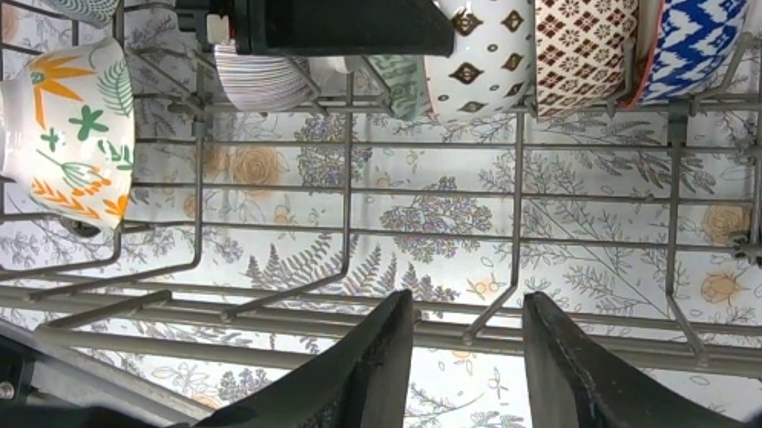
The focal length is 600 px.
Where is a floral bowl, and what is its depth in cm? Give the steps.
Position in the image: (63, 112)
Opposite edges: (64, 49), (64, 215)
Size in the image = 215 - 49 = 166 px
Actual size ≈ 9.6 cm
Depth = focal length · actual size / size in the image = 600 · 9.6 / 166 = 34.7 cm
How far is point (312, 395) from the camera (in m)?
0.08
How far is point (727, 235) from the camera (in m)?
0.36
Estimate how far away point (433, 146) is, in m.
0.40
